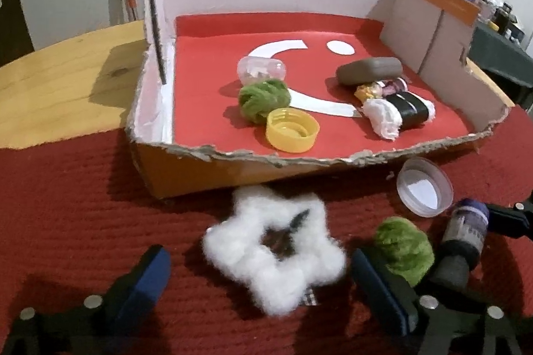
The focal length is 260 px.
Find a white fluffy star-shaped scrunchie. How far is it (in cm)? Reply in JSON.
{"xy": [273, 258], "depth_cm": 10.5}
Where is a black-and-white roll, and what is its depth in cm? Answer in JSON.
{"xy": [410, 109], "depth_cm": 16.5}
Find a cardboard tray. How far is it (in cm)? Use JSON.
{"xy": [303, 159], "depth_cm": 10.2}
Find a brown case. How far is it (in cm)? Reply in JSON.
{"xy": [368, 71], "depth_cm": 17.8}
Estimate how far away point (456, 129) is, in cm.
18.4
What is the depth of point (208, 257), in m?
0.10
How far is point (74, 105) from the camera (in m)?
0.19
